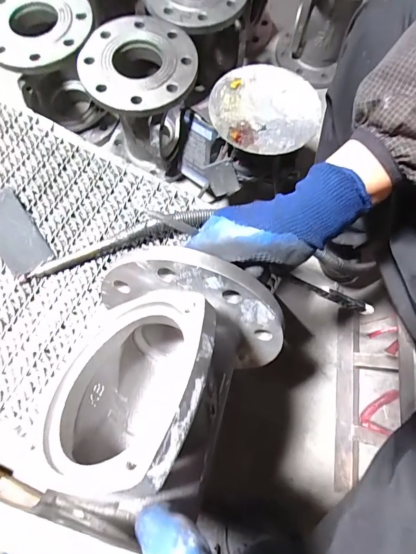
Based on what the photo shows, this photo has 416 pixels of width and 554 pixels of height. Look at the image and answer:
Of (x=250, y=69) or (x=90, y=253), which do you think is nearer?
(x=90, y=253)

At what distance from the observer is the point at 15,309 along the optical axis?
462 mm

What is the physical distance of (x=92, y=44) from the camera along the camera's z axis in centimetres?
56.7

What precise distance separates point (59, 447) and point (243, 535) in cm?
36.3

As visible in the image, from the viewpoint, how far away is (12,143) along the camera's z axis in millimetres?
534

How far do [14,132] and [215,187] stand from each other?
0.34 meters

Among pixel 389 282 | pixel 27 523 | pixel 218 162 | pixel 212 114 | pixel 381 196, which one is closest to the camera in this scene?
pixel 27 523

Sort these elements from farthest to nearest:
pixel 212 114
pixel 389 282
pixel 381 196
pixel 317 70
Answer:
pixel 317 70 > pixel 212 114 > pixel 389 282 > pixel 381 196

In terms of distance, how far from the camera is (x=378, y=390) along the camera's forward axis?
25.39 inches

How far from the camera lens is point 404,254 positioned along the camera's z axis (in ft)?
1.21

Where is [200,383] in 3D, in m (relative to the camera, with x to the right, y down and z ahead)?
(-0.005, 0.069, 0.219)

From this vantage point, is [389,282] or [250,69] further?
[250,69]

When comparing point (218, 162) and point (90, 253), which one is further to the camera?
point (218, 162)

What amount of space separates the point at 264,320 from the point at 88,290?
0.27 m

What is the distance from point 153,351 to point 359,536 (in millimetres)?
247

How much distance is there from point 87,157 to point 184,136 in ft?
0.70

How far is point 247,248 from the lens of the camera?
0.28 meters

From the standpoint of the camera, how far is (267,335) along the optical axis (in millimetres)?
334

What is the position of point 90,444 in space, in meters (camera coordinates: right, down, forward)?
(-0.102, 0.147, 0.296)

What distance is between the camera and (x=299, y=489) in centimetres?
57.7

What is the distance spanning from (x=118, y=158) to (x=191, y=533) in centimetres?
49.0

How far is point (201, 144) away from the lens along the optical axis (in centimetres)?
62.5

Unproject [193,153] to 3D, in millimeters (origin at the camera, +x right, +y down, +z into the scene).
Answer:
(-27, -240, 654)
